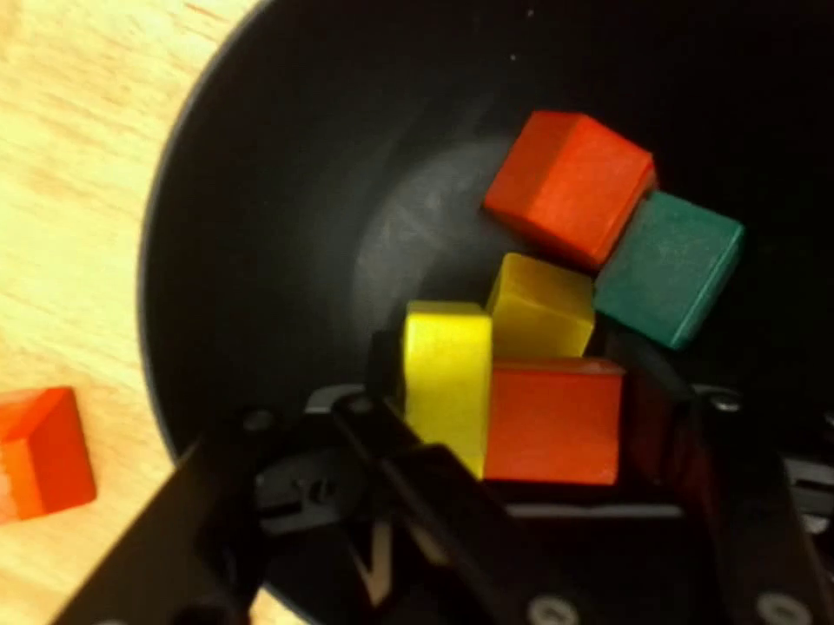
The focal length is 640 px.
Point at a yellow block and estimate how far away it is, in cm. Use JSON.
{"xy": [448, 383], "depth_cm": 14.0}
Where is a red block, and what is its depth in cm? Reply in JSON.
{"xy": [554, 423], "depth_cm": 14.8}
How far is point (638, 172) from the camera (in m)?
0.152
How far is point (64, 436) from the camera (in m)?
0.197
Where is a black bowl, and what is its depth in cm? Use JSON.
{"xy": [256, 217], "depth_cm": 16.4}
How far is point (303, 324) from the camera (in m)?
0.181
